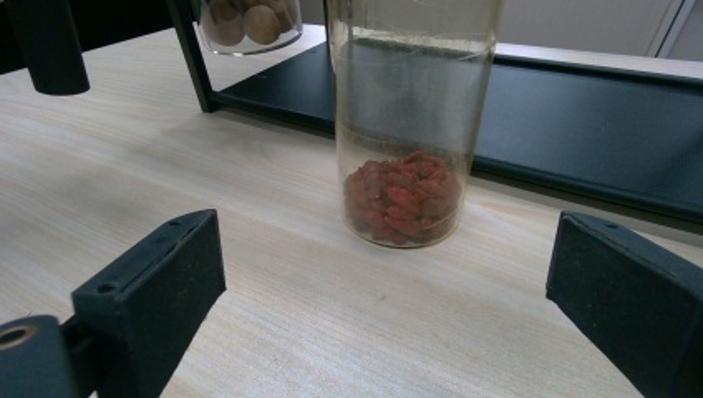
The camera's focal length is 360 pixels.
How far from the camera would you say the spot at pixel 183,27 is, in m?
0.263 m or so.
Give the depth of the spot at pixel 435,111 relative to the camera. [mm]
Estimated at 138 mm.
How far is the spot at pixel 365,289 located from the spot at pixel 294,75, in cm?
25.5 cm or so.
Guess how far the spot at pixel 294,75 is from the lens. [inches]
Depth: 13.7 in.
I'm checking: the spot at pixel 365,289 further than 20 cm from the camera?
no
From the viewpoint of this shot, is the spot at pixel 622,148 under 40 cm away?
yes
